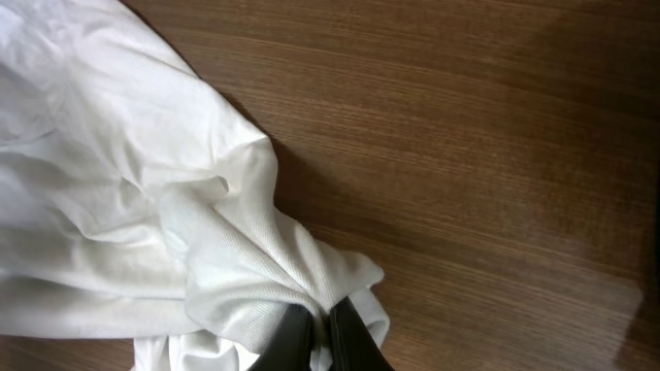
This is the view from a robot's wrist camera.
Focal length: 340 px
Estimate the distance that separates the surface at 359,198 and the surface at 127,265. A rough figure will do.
The segment joining the surface at 359,198 and the surface at 127,265 has a length of 176 mm.

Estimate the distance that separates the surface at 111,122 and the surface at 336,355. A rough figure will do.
The segment joining the surface at 111,122 and the surface at 336,355 has a length of 283 mm.

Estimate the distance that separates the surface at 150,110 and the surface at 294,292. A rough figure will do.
The segment joining the surface at 150,110 and the surface at 294,292 has a length of 235 mm.

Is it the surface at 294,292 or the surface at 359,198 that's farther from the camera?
Checking the surface at 294,292 against the surface at 359,198, the farther from the camera turns out to be the surface at 359,198.

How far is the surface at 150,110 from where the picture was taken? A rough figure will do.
The camera depth at the surface at 150,110 is 266 mm.

